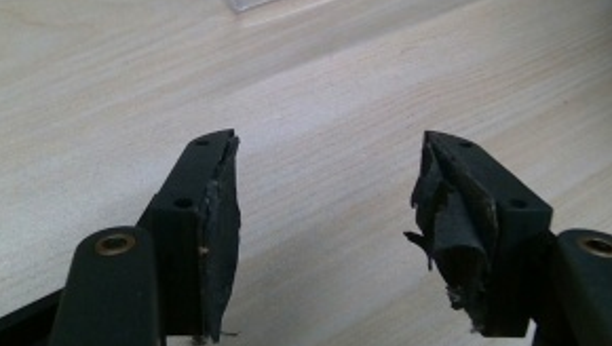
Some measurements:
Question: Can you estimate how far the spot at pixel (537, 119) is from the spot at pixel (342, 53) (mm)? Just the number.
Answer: 78

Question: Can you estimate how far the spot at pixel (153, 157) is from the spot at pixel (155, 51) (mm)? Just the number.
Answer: 43

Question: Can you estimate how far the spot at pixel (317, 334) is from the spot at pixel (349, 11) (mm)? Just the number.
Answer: 125

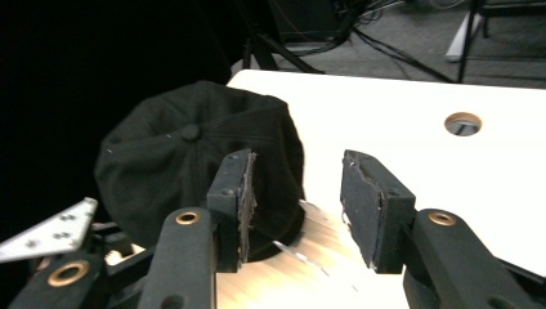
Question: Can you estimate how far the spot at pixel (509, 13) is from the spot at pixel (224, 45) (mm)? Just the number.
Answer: 1377

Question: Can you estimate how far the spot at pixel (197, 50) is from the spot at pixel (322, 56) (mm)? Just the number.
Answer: 736

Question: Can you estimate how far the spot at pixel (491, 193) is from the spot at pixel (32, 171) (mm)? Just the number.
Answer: 1283

